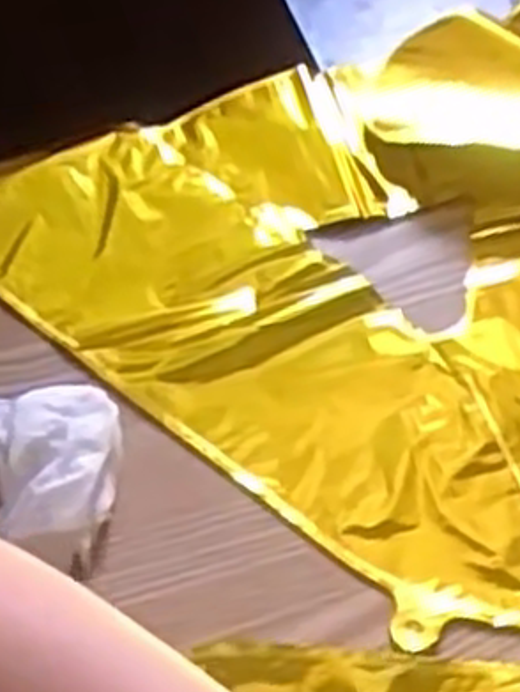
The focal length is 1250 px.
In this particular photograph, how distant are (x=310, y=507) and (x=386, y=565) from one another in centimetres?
3.5

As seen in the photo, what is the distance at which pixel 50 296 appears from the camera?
0.525 meters

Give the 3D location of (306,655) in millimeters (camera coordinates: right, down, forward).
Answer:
(15, 100, 408)

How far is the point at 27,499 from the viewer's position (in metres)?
0.433

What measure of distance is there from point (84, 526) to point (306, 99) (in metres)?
0.239

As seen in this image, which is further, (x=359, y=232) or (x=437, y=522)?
(x=359, y=232)

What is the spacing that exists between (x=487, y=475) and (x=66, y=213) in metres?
0.216

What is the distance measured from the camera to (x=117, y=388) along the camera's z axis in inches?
18.92

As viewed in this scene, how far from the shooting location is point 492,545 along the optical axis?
16.86 inches

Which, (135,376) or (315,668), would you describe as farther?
(135,376)

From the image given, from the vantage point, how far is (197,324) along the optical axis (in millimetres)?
498

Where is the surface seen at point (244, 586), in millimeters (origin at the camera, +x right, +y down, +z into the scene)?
(-5, 81, 428)

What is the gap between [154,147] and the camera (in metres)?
0.565

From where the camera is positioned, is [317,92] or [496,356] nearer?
[496,356]

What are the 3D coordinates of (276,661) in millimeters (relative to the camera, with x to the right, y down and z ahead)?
(6, 102, 408)

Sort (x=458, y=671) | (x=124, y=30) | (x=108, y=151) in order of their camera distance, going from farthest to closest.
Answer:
(x=124, y=30) > (x=108, y=151) > (x=458, y=671)

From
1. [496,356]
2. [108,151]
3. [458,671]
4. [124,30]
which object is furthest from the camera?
[124,30]

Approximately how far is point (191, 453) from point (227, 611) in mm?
63

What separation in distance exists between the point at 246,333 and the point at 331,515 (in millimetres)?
88

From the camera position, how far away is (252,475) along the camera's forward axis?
44.9cm

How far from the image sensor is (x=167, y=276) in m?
0.519

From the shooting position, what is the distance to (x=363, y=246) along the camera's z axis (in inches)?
20.46
